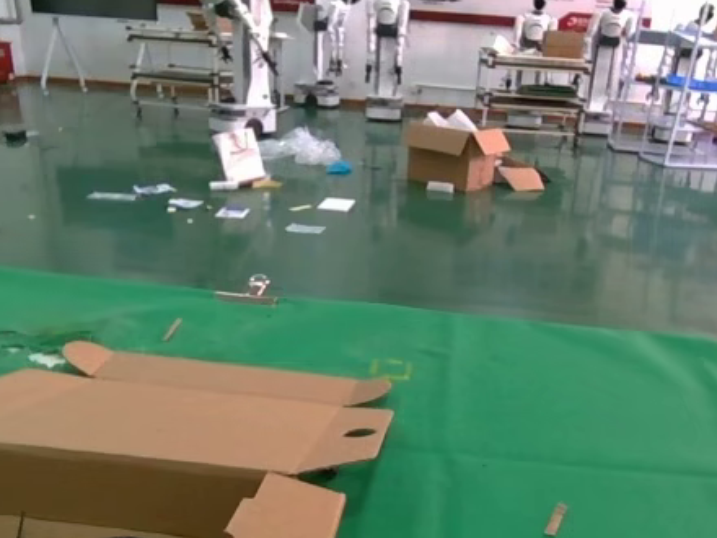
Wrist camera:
By my estimate, the spot at pixel 51,41 is 6.40 meters from the camera.
Of the spot at pixel 429,199 and the spot at pixel 670,246, nearest the camera position is the spot at pixel 670,246.
Measured from the camera, the closer of the spot at pixel 59,2 and the spot at pixel 603,361 is the spot at pixel 603,361.
The estimated depth of the spot at pixel 452,222 from the camera is 3.62 meters.
In this image, the depth of the spot at pixel 256,432 is roughly 0.46 meters.
The estimated distance from the spot at pixel 256,432 to the spot at pixel 59,2 is 6.88 meters.
The distance from the spot at pixel 670,246 to the spot at pixel 603,361 is 3.10 meters.
